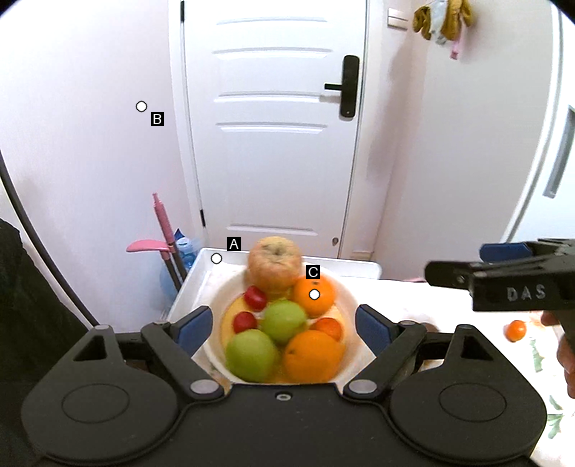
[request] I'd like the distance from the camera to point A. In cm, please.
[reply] 40.2
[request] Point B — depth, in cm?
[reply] 78.8
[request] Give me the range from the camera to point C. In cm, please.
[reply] 32.3
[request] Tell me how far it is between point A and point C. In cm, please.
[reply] 16.7
